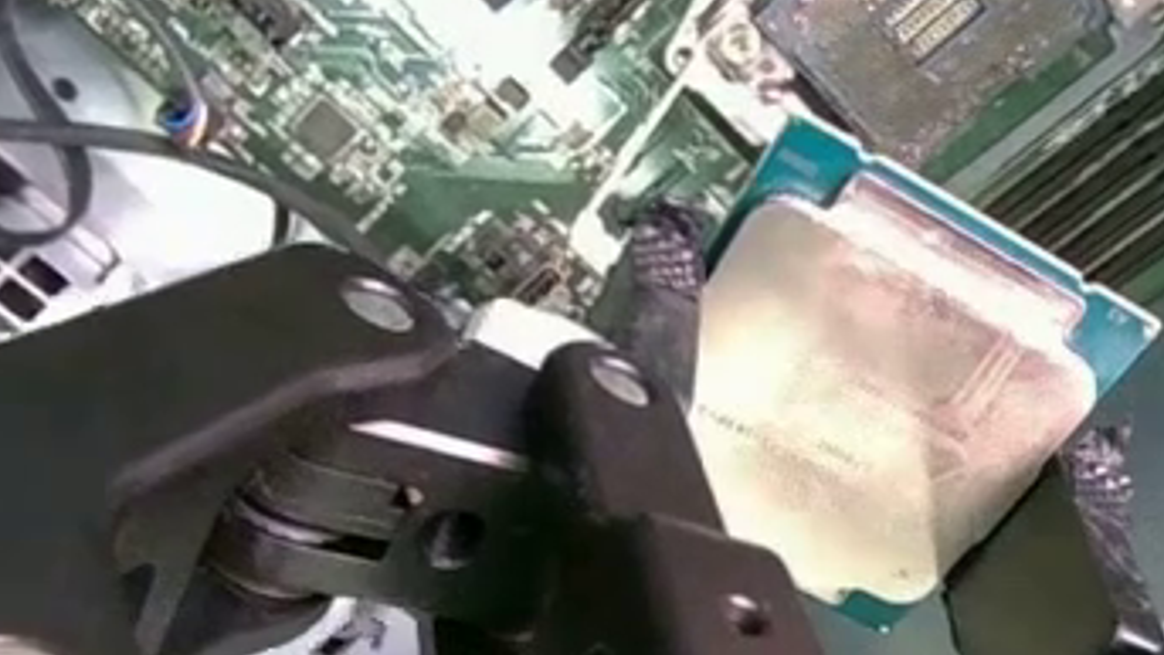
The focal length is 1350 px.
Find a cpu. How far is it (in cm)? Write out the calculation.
Location: (894, 395)
Edges: (704, 282), (1026, 483)
Size in the image = sqrt((1026 - 704)^2 + (483 - 282)^2) = 380 px
Actual size: about 4.2 cm
Distance from the camera = focal length * actual size / size in the image = 1350 * 4.2 / 380 = 14.9 cm
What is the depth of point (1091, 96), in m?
0.302
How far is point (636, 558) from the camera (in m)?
0.088
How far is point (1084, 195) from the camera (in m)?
0.312
